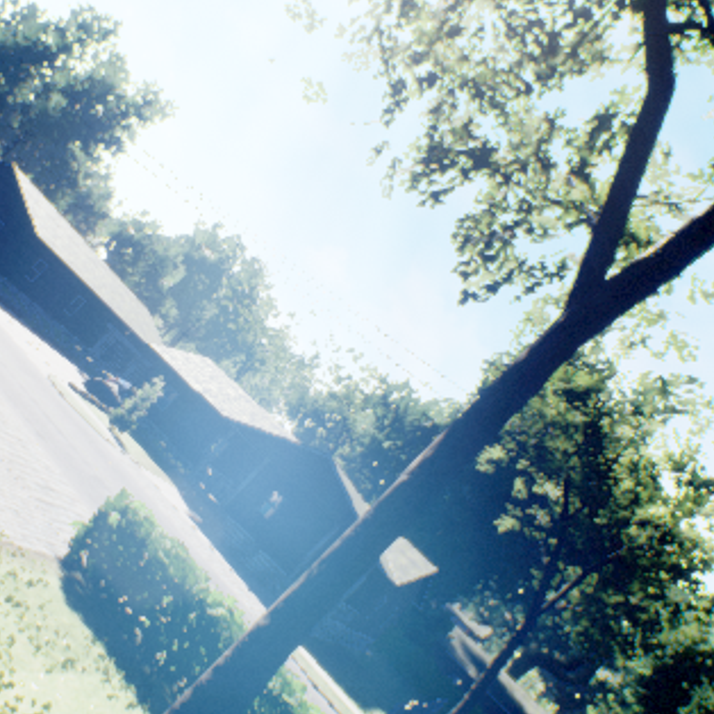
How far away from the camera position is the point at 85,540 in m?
14.3

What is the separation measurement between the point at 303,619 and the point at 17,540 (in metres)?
6.36

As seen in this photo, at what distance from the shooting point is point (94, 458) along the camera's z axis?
25108mm

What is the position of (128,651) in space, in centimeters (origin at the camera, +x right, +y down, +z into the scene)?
(-422, 540, 1274)

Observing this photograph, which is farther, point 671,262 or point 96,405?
point 96,405

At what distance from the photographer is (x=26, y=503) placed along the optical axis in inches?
576

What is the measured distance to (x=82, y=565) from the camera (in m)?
13.7

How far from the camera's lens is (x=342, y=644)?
4030 cm

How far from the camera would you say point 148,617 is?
13.0m

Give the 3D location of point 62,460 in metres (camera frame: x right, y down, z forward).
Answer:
(-8.90, 3.12, 20.63)

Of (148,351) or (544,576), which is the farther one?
(148,351)

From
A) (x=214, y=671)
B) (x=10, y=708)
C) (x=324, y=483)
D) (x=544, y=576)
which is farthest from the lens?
(x=324, y=483)

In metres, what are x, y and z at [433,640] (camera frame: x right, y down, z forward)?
(5.88, 24.08, 63.53)

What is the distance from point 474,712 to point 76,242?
44731 millimetres

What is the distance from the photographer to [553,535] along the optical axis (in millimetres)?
60087

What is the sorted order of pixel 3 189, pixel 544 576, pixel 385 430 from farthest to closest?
pixel 385 430, pixel 3 189, pixel 544 576

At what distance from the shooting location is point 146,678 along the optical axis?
12.2 metres

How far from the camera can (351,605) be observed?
1510 inches

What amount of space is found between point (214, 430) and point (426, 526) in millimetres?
19320

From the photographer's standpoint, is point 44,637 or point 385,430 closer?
point 44,637

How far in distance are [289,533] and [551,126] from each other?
105 feet

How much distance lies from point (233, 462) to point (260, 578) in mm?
9467

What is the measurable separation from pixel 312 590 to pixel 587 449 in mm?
23361
